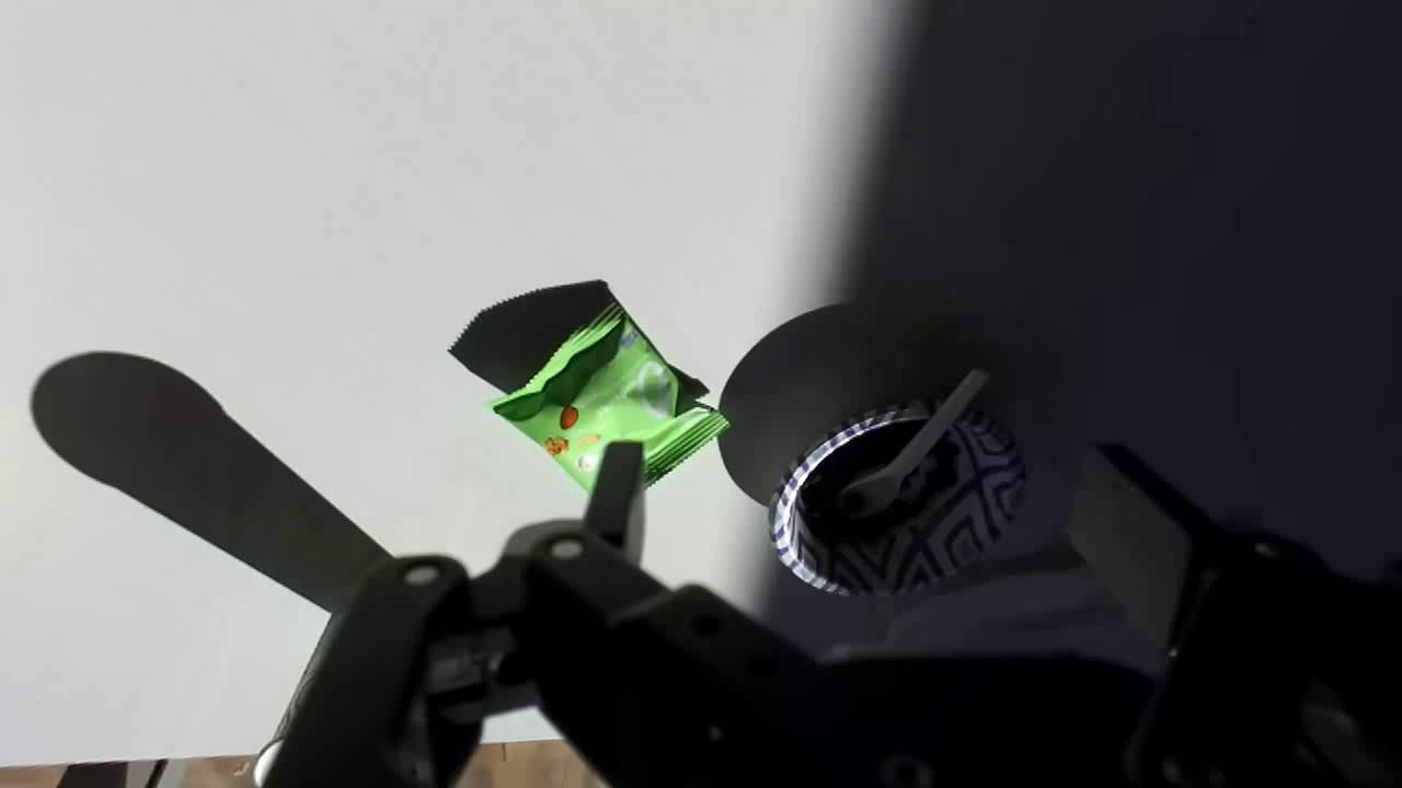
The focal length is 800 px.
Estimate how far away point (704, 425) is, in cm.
44.0
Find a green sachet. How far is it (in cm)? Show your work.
Pixel: (596, 397)
Opposite edges: (559, 462), (665, 362)
Span in pixels = sqrt((665 - 559)^2 + (462 - 362)^2) = 146 px
Real span ≈ 7.8 cm
Depth = focal length * real span / span in pixels = 800 * 7.8 / 146 = 42.7 cm
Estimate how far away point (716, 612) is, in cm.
9.5
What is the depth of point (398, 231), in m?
0.372
